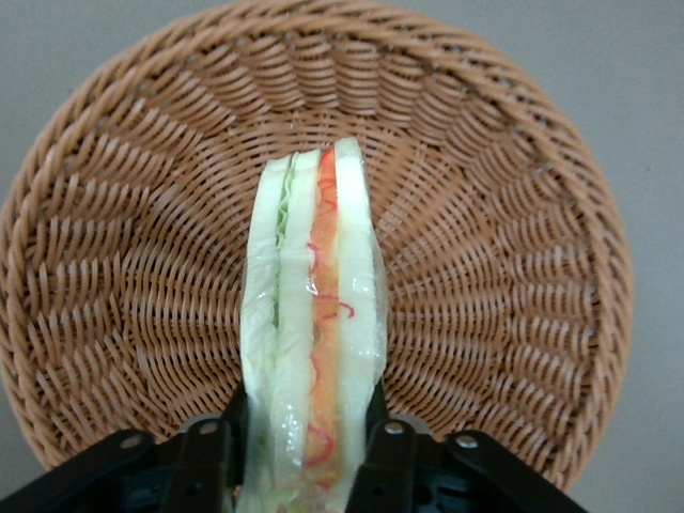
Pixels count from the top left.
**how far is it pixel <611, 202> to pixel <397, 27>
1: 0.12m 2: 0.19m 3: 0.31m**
1: 0.12m

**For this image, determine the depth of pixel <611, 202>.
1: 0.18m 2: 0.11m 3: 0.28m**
1: 0.18m

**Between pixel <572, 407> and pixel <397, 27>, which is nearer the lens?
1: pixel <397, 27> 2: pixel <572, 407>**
1: pixel <397, 27>

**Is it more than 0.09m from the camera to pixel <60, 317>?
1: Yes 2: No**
1: Yes

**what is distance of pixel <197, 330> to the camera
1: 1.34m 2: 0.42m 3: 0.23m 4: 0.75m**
3: 0.23m

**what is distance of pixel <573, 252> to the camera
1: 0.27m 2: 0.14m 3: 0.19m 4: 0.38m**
3: 0.19m

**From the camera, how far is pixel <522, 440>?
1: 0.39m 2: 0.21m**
2: 0.21m

